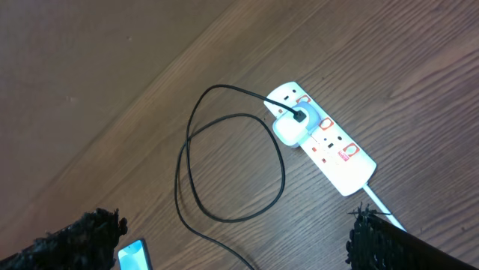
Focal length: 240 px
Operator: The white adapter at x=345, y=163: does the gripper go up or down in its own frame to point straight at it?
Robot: Down
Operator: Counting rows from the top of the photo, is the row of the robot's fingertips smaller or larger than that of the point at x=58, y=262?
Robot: Smaller
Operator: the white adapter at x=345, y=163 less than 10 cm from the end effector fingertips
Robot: No
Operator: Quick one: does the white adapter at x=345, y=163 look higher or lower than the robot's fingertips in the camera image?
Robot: Higher
